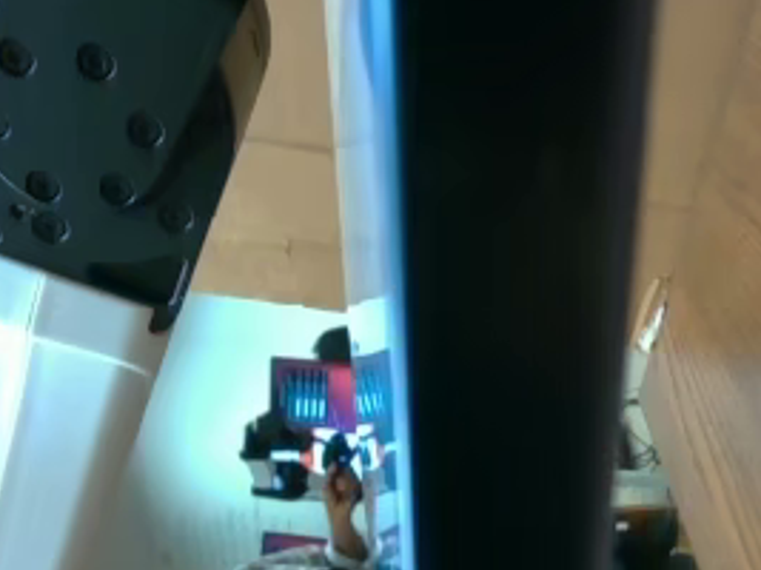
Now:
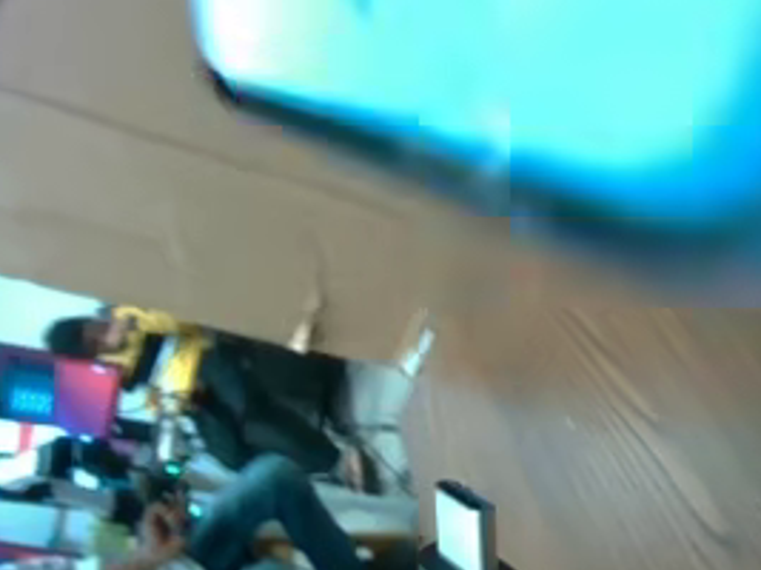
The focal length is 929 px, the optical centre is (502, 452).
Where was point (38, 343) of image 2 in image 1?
[309, 354]
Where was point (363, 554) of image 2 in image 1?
[621, 527]
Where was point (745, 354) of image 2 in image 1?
out of view
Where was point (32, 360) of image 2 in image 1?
[306, 370]
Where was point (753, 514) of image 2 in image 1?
out of view
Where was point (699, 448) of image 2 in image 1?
out of view
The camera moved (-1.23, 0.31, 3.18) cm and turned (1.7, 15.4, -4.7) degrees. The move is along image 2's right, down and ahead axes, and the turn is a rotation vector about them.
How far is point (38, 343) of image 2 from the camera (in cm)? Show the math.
In image 1: (309, 354)
Lens distortion: small
With the camera's turn undone = (309, 354) rotated by (-1.7, -15.4, 4.7) degrees = (36, 346)
Disparity in y = 346 - 343 = 3 px, too small to triangulate
Depth by eye ≈ 337.2 cm
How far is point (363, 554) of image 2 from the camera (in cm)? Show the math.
In image 1: (621, 527)
Lens distortion: small
With the camera's turn undone = (621, 527) rotated by (-1.7, -15.4, 4.7) degrees = (362, 554)
Disparity in x = 362 - 363 = -1 px, too small to triangulate
Depth by eye ≈ 254.2 cm
